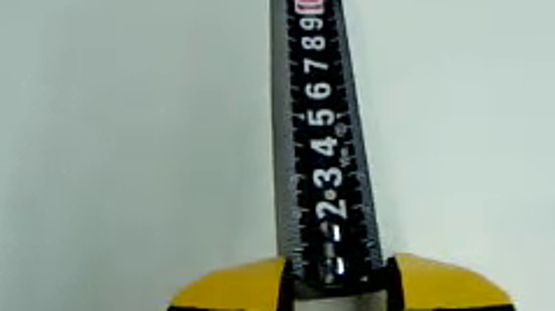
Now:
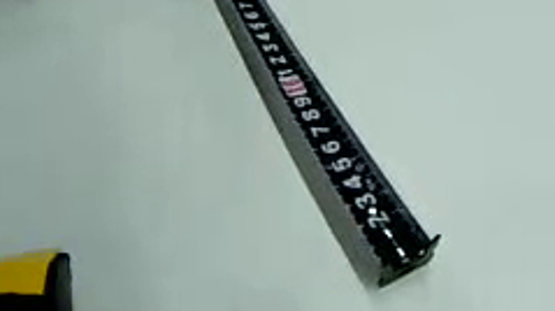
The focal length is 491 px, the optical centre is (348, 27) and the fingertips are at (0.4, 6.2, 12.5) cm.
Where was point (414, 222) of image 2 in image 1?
[374, 231]
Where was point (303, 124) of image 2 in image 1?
[296, 52]
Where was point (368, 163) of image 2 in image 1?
[353, 127]
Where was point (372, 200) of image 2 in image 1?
[336, 180]
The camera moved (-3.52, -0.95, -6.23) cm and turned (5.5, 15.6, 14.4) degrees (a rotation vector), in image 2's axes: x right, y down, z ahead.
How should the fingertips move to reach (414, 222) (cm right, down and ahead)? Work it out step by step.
Match in image 1: (374, 231)
Lens distortion: noticeable, but triangulation still works here
Corrected for the turn = (374, 231) rotated by (-5.5, -15.6, -14.4) degrees = (298, 294)
Disparity in x = 298 - 414 = -116 px
Pixels from centre = 298 - 348 = -50 px
Depth = (focal length · move right - pixels from centre · move ahead) / disparity = (491 · (-3.52) - (-50) · (-6.23)) / (-116) = (-1728.32 - 311.5) / (-116) = -2039.82 / (-116) = 17.6 cm
Right of the camera ≈ 2.5 cm
Down from the camera ≈ 7.5 cm
Offset = (right, down, depth) - fingertips = (2.5, 7.5, 17.6) - (0.4, 6.2, 12.5) = (2.1, 1.3, 5.1) cm
Between the fingers? no
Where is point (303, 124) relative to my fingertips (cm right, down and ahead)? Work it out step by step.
Match in image 1: (296, 52)
Lens distortion: small
Corrected for the turn = (296, 52) rotated by (-5.5, -15.6, -14.4) degrees = (168, 134)
Disparity in x = 168 - 303 = -135 px
Pixels from centre = 168 - 348 = -180 px
Depth = (focal length · move right - pixels from centre · move ahead) / disparity = (491 · (-3.52) - (-180) · (-6.23)) / (-135) = (-1728.32 - 1121.4) / (-135) = -2849.72 / (-135) = 21.1 cm
Right of the camera = (x - centre x) · depth / focal length = (303 - 348) · 21.1 / 491 = -1.9 cm
Down from the camera = (y - centre y) · depth / focal length = (124 - 27) · 21.1 / 491 = 4.2 cm
Offset = (right, down, depth) - fingertips = (-1.9, 4.2, 21.1) - (0.4, 6.2, 12.5) = (-2.3, -2.0, 8.6) cm
Between the fingers? no
